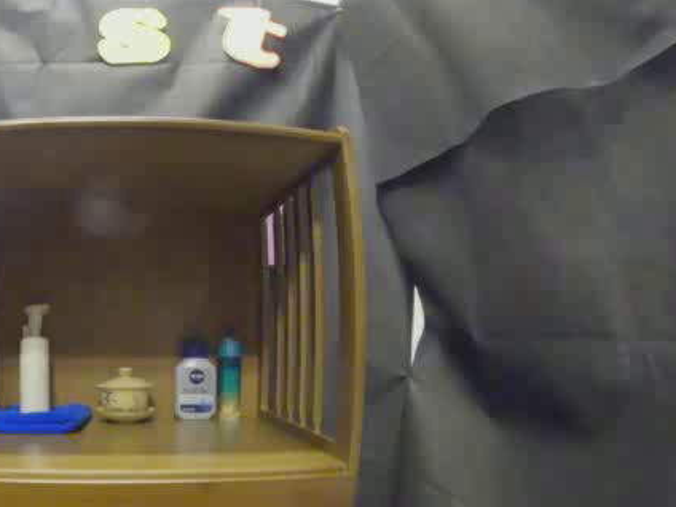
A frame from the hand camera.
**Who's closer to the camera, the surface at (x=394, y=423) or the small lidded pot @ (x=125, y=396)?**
the small lidded pot @ (x=125, y=396)

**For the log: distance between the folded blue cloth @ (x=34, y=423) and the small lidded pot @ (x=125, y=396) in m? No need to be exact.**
0.14 meters

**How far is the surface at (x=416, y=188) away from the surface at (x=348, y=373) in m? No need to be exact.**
0.81 meters

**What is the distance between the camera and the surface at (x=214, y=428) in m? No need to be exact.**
0.65 meters

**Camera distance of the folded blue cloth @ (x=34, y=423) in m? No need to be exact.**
0.52 meters

